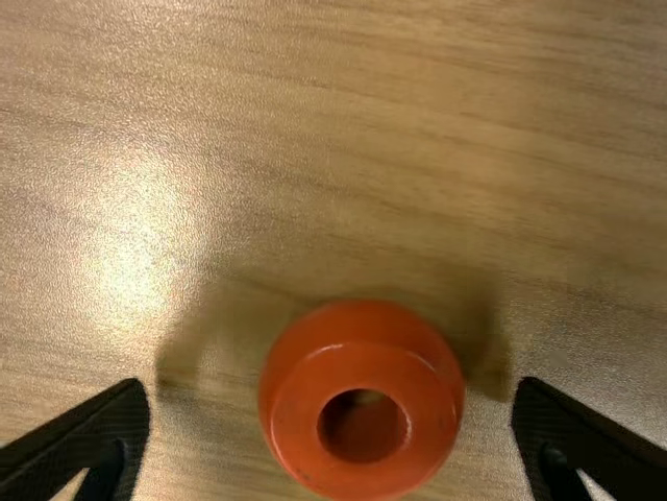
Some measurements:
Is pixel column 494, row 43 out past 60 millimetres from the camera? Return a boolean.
True
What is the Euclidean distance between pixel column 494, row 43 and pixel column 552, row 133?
~22 millimetres
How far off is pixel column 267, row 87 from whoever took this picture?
~82 millimetres
